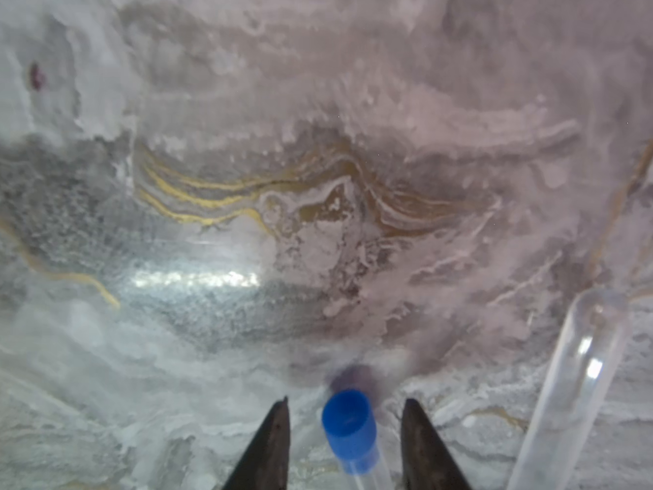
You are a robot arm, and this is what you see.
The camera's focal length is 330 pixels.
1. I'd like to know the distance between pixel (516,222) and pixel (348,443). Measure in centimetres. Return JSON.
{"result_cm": 7.3}
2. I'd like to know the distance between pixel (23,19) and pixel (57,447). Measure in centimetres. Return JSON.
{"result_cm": 12.5}
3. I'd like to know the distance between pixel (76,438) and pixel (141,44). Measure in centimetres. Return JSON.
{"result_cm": 12.2}
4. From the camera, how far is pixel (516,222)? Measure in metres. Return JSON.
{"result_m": 0.082}
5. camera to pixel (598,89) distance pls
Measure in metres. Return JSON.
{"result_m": 0.068}
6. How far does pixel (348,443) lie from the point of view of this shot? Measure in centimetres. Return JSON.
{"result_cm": 9.7}
